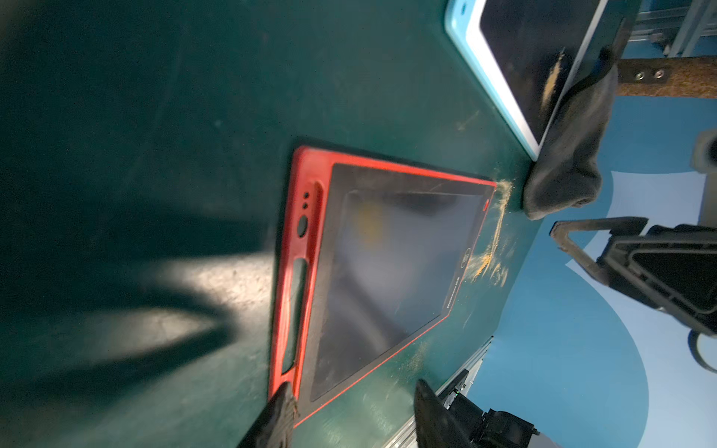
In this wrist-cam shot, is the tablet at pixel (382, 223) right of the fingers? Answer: Yes
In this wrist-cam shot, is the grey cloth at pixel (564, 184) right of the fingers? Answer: Yes
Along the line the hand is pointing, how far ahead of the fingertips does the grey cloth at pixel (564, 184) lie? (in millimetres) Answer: Approx. 235mm
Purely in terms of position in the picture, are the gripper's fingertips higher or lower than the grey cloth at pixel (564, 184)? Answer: Lower
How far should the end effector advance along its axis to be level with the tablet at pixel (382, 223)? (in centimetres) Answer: Approx. 6.2cm
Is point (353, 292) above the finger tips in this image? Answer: Yes
